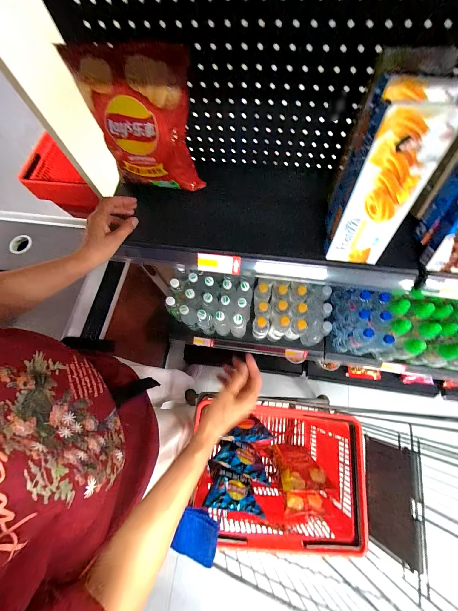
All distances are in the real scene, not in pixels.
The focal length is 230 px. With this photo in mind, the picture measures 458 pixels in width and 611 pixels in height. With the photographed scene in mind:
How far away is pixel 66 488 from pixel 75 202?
1053 millimetres

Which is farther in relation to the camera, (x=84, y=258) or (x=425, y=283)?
(x=425, y=283)

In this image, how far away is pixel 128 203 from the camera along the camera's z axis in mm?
450

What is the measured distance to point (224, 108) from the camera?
0.467m

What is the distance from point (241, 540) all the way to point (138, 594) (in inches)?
16.23

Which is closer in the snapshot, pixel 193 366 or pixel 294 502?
pixel 294 502

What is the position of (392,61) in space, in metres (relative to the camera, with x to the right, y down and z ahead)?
(0.239, -0.356, 0.332)

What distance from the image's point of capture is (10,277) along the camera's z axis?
1.213 feet

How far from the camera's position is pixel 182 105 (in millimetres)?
424

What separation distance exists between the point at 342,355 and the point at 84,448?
96.5cm

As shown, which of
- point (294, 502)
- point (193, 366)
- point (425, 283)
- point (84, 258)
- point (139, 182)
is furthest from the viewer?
point (193, 366)

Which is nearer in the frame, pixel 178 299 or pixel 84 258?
pixel 84 258

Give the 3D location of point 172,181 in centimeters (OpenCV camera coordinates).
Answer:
(-12.8, -28.1, 51.4)

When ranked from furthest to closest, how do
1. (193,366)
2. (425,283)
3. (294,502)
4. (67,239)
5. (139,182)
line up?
(193,366)
(67,239)
(294,502)
(139,182)
(425,283)

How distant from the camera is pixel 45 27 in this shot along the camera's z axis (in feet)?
1.155

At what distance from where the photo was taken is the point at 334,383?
4.163 ft

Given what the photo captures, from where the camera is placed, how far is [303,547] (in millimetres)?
571

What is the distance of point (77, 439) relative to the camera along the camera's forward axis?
0.890 feet

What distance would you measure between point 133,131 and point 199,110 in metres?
0.146

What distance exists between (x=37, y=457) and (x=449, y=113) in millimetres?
581

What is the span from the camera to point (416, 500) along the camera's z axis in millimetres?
597

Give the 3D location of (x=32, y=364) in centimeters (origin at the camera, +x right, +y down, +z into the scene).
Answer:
(-23.7, 7.1, 27.4)

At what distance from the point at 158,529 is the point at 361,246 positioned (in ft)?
1.770
